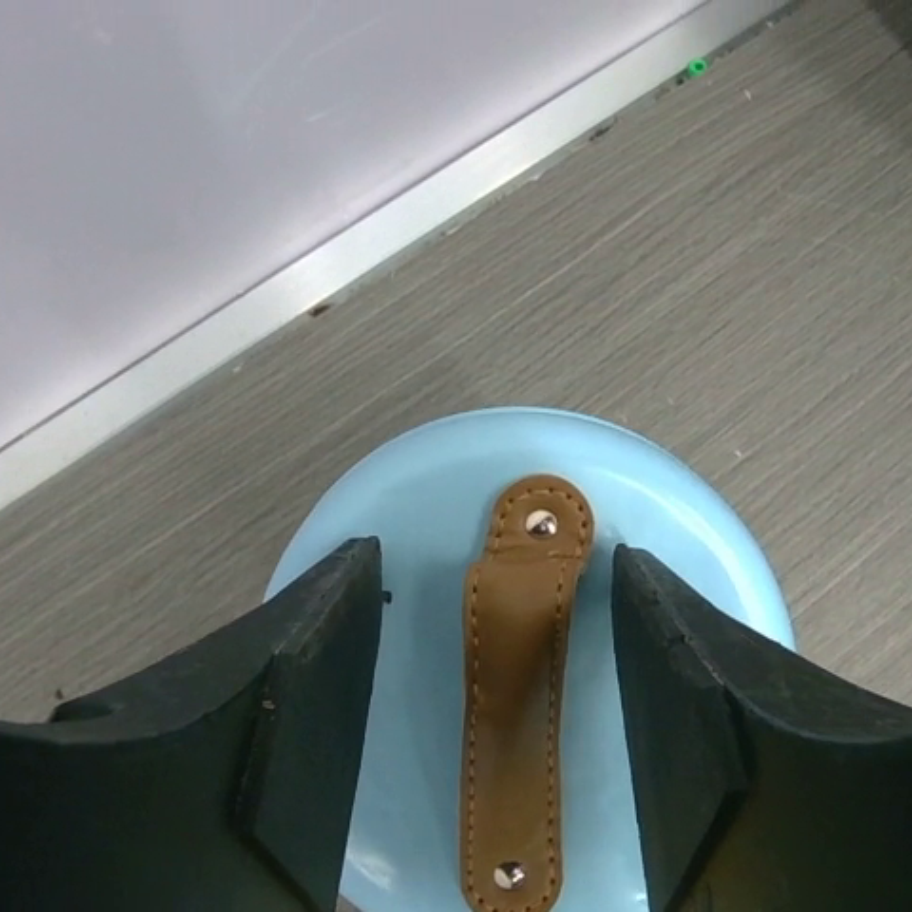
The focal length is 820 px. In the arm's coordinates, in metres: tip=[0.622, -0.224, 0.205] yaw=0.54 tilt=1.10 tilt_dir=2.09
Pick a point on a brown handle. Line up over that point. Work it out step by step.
Brown handle: at (519, 703)
Spot straight below the gripper: (493, 559)
Gap right in the image: about 0.005 m
Gap up in the image: about -0.025 m
Image right, in the arm's axes = (cos(yaw), sin(yaw)) = (cos(0.54), sin(0.54)) = (0.858, 0.514)
Image up, in the arm's axes = (-sin(yaw), cos(yaw)) = (-0.514, 0.858)
Move = gap right * image right + gap up * image up = 0.005 * (0.858, 0.514) + (-0.025) * (-0.514, 0.858) = (0.017, -0.019) m
Target = tip + move = (0.622, -0.224) + (0.017, -0.019) = (0.639, -0.243) m
Distance to move = sqrt(0.017^2 + (-0.019)^2) = 0.025 m
Lined up before the move (within 0.02 m)? 0.025 >= 0.02, so no
